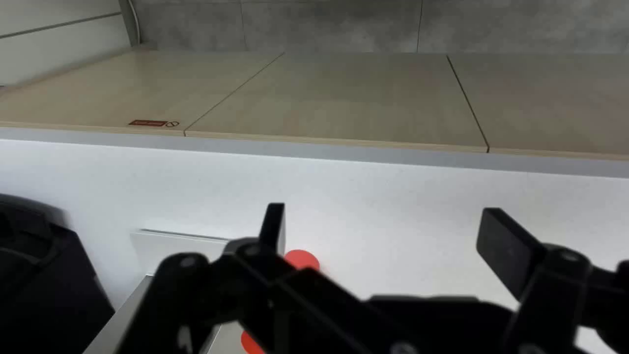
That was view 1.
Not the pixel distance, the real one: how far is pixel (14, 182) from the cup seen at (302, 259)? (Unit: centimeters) about 51.7 centimeters
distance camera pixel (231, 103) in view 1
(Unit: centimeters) about 72.2 centimeters
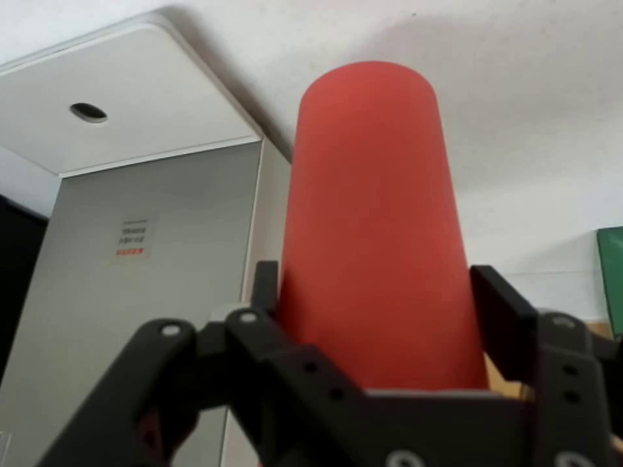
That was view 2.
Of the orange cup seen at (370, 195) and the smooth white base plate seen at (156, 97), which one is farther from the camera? the smooth white base plate
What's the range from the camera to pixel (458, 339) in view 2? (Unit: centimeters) about 13.3 centimeters
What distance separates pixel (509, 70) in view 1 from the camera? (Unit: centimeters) about 86.8 centimeters
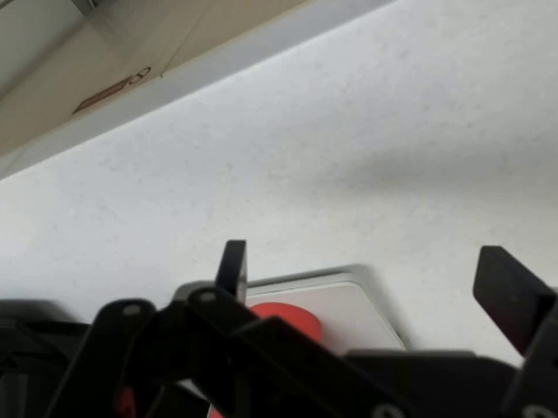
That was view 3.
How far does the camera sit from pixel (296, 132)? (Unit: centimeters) about 22.3 centimeters
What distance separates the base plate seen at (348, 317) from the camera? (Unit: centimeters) about 31.1 centimeters
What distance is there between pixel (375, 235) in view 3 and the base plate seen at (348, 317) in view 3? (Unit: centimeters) about 7.5 centimeters
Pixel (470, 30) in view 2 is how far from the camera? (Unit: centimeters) about 23.1 centimeters
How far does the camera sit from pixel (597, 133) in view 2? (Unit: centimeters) about 29.8 centimeters
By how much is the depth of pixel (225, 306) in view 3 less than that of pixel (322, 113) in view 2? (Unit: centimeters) 6.7 centimeters
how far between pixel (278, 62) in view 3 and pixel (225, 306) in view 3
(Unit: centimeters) about 12.6 centimeters
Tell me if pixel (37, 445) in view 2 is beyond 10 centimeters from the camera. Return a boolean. true
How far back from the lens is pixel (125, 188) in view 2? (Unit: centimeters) about 32.8 centimeters
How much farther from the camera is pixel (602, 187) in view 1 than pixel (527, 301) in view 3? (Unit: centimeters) 29.2 centimeters
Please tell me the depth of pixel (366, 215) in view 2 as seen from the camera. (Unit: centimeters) about 14.6 centimeters
